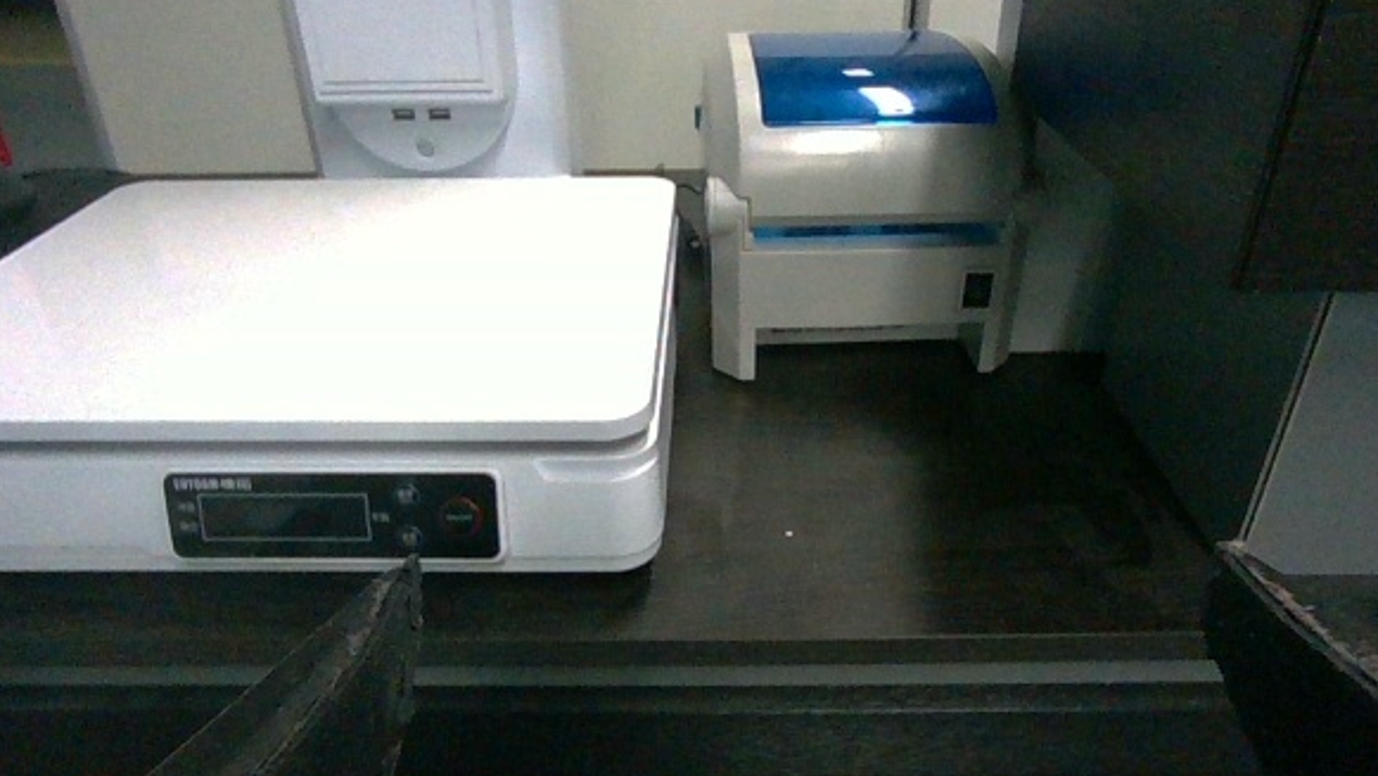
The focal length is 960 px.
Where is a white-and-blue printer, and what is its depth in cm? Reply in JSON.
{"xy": [862, 191], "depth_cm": 49.3}
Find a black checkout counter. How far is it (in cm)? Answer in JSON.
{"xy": [888, 501], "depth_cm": 45.2}
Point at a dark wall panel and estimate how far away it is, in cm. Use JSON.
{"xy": [1217, 74], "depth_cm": 29.6}
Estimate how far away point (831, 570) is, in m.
0.41
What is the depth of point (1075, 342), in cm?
56.3
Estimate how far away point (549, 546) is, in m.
0.38
